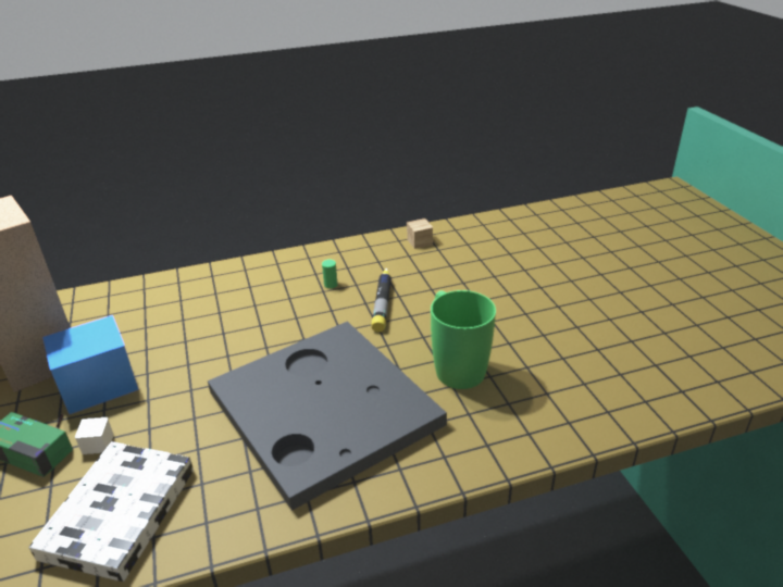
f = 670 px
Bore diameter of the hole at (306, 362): 5.1 centimeters
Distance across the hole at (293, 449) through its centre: 4.4 centimeters
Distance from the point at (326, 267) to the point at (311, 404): 25.5 centimeters
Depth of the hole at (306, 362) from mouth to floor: 1.0 centimeters
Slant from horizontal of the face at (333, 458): 1 degree
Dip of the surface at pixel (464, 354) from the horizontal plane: 87 degrees
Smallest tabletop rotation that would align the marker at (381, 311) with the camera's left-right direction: 86 degrees
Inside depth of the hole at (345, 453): 0.4 centimeters
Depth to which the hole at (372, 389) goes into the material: 0.4 centimeters
